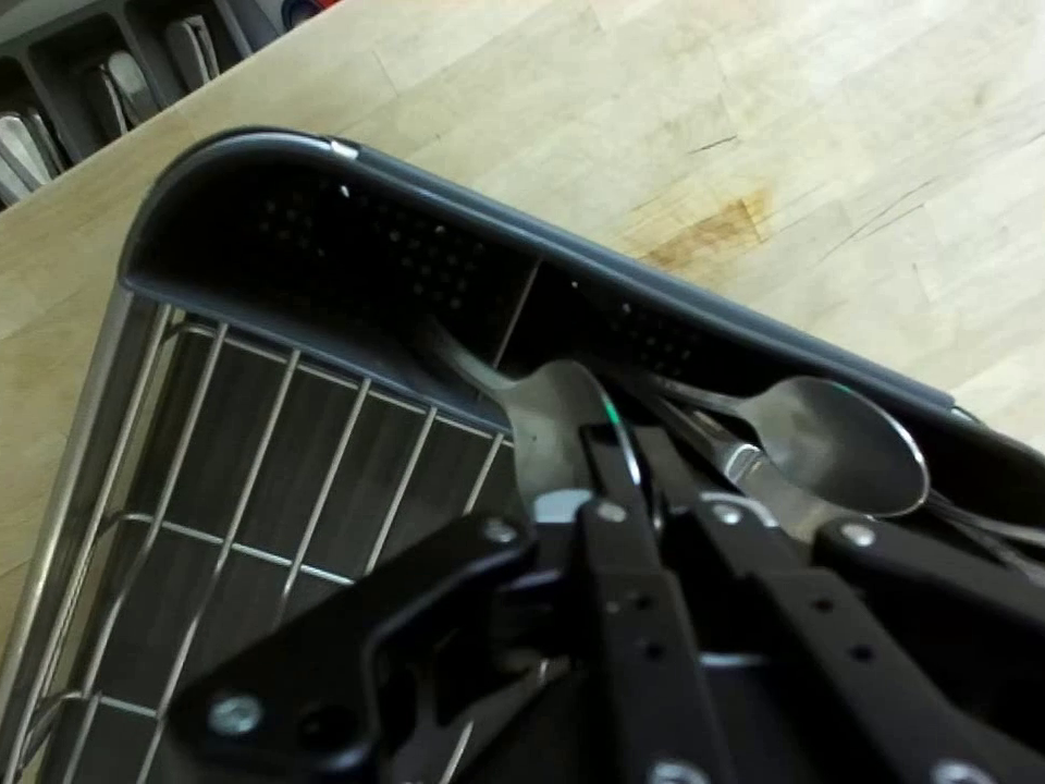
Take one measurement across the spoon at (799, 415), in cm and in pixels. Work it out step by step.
Physical size ≈ 2.7 cm
Endpoints: (773, 464), (819, 379)
Size in the image = sqrt((819 - 773)^2 + (464 - 379)^2) = 97 px
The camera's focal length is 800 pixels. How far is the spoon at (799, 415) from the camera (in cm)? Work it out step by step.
Distance from the camera = focal length * physical size / size in the image = 800 * 2.7 / 97 = 22.3 cm
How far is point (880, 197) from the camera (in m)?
0.375
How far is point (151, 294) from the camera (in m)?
0.211
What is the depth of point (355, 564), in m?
0.351
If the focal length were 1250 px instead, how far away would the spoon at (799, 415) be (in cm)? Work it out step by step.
Distance from the camera = focal length * physical size / size in the image = 1250 * 2.7 / 97 = 34.8 cm
